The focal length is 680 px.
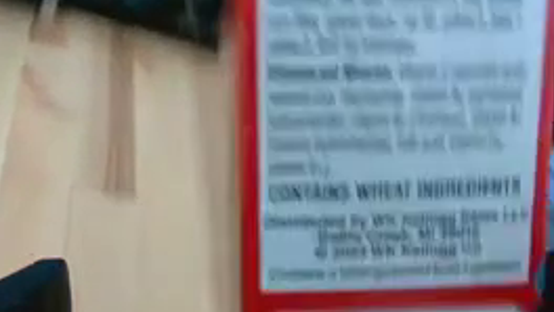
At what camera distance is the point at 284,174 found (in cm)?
11.1

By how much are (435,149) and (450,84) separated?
0.035ft

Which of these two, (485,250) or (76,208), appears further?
(76,208)

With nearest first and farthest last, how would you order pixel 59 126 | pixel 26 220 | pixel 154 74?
pixel 26 220 → pixel 59 126 → pixel 154 74

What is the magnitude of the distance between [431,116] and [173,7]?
1.857 ft

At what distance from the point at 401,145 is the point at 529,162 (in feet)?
0.067

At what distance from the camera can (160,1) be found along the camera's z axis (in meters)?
0.644

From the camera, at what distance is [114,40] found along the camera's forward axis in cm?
61.1

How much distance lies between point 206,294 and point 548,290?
0.350 metres

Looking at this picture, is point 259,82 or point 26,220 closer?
point 259,82

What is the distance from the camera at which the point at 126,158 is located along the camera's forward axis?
1.637 feet

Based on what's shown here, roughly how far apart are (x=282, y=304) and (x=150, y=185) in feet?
1.268

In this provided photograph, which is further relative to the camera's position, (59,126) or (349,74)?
(59,126)

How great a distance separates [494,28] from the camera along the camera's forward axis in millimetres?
109

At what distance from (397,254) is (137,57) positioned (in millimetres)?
526

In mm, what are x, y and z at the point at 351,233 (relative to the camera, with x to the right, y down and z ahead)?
(12, 13, 114)

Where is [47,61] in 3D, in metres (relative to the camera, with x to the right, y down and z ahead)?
(-0.187, -0.076, 0.543)

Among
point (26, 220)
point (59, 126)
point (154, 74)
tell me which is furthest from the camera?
point (154, 74)

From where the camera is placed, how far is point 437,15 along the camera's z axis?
109mm

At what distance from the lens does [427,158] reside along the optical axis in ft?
0.370

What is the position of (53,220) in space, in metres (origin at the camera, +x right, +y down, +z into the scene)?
(-0.142, 0.041, 0.424)

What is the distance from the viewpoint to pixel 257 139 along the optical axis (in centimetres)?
11.0

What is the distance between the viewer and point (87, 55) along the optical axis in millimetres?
575
